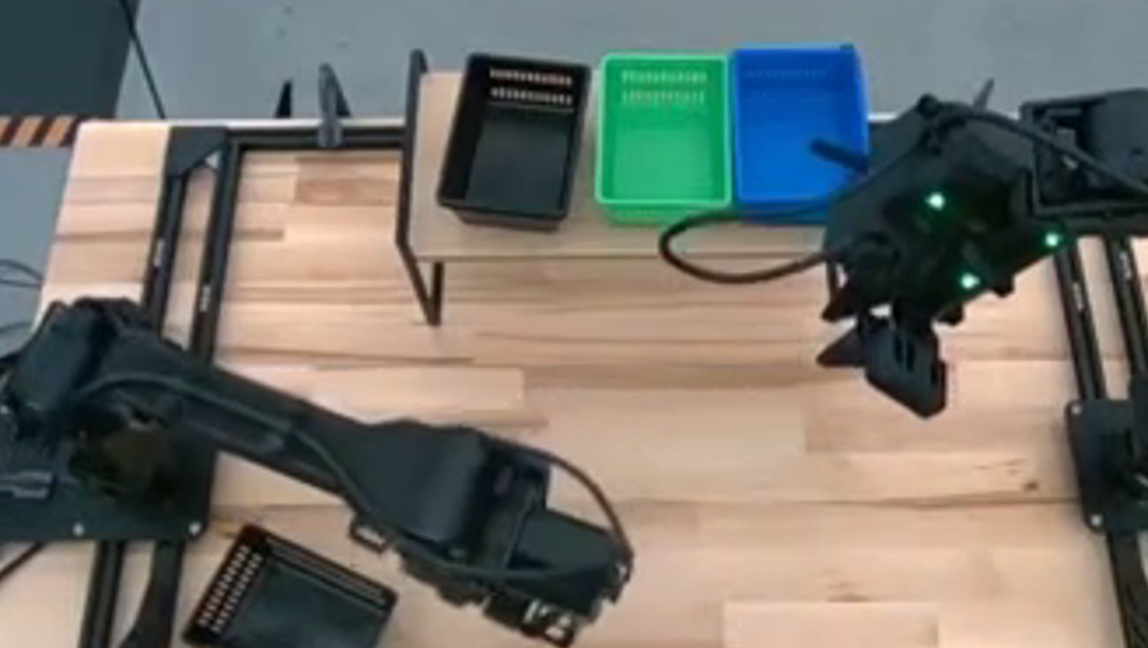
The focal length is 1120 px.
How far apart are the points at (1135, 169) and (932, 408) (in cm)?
18.3
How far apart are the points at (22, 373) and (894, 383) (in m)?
0.520
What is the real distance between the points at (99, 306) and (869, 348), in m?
0.472
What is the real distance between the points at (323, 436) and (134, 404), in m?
0.104
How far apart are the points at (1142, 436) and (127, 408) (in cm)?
76.0
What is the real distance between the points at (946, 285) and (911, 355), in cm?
5.2
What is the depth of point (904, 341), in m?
0.678
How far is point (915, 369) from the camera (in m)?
0.671
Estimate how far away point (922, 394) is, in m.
0.672
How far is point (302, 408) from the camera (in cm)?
63.2
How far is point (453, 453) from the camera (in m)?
0.627
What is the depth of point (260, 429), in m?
0.624
